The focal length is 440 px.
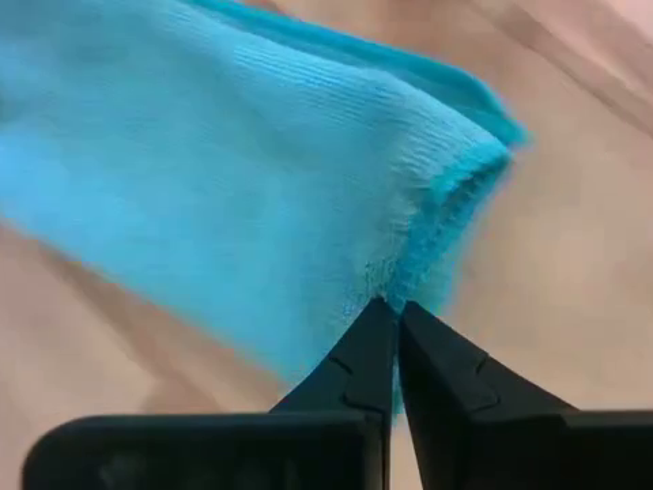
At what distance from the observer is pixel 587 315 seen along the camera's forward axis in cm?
12.1

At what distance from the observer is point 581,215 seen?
4.75 inches

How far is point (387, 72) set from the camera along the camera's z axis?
0.132 m

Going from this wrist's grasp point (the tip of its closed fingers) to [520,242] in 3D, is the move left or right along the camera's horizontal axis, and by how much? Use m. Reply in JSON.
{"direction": "right", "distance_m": 0.038}

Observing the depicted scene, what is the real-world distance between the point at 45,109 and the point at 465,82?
154 mm

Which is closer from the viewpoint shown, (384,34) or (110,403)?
(384,34)

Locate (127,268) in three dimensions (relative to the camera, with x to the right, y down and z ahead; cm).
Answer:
(-7.3, 0.9, 16.8)

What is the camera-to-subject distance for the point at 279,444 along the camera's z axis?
0.035m

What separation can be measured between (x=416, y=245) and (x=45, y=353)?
0.156m

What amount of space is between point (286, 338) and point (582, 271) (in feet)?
0.307

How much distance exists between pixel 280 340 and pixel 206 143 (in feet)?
0.234

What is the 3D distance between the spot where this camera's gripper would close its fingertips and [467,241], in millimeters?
38

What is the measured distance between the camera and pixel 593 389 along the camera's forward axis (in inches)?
4.75

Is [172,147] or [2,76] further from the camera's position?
[2,76]

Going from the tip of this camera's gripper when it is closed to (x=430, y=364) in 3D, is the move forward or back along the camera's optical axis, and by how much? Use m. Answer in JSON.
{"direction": "back", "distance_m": 0.037}

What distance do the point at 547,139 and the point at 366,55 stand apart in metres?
0.060

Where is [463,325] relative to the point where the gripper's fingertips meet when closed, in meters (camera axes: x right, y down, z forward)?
(0.022, 0.007, 0.024)

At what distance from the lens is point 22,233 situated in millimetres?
186

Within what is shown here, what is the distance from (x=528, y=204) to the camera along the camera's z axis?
0.411 ft

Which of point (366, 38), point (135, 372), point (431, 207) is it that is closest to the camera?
point (431, 207)

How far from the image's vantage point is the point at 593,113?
0.119 m

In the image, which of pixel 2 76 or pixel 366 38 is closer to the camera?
pixel 366 38

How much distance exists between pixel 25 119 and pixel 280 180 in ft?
0.359

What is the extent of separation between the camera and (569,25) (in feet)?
0.395

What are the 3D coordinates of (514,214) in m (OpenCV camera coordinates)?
(0.056, -0.009, 0.127)

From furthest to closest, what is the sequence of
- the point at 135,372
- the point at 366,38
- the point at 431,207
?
the point at 135,372
the point at 366,38
the point at 431,207

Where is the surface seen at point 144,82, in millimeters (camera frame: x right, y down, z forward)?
(-63, -57, 160)
